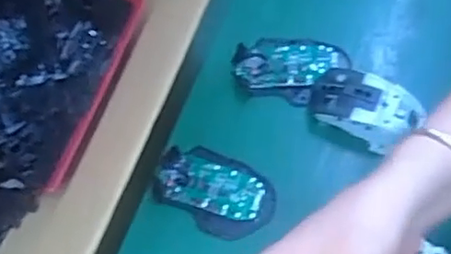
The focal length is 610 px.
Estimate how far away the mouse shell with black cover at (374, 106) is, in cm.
58.4
